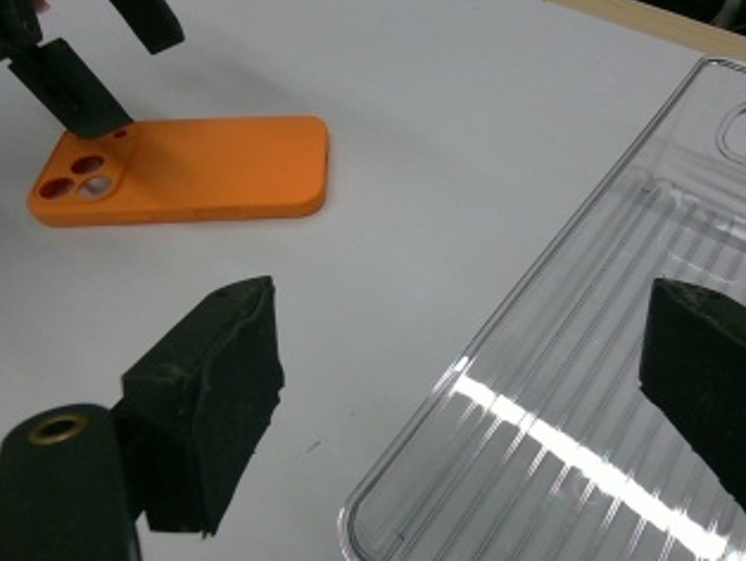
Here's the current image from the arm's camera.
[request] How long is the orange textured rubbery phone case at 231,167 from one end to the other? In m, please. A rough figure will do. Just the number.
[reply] 0.15
